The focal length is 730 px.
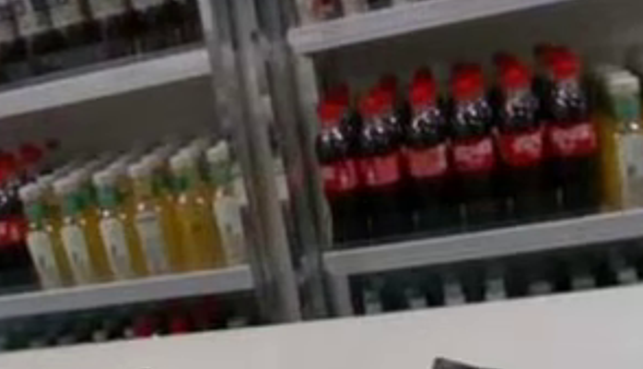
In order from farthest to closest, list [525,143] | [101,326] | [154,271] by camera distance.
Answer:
[101,326]
[154,271]
[525,143]

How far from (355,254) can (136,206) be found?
390mm

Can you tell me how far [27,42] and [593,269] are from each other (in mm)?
1061

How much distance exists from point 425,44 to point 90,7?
0.61m

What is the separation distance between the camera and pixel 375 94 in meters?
1.18

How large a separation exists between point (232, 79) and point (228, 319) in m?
0.51

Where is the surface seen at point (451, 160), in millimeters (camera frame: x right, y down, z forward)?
(199, -35, 1145)

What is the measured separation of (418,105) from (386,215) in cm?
17.9

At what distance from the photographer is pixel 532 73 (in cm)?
125.0

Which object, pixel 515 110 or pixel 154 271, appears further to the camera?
pixel 154 271

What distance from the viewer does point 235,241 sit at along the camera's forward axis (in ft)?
3.95

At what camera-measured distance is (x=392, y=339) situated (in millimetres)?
637

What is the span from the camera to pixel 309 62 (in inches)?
47.15

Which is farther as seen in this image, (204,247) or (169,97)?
(169,97)

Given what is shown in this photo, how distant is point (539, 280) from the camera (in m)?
1.26

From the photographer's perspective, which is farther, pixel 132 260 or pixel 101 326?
pixel 101 326

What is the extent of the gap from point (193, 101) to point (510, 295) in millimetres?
729

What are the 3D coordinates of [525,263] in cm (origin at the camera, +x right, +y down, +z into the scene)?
(36.4, 14.3, 132.0)

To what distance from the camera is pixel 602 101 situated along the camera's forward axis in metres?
1.15

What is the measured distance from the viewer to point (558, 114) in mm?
1100

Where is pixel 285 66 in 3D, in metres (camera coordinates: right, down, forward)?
(-0.059, -0.182, 1.143)

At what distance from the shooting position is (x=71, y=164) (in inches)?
54.80

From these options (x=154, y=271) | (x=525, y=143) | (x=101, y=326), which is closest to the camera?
(x=525, y=143)
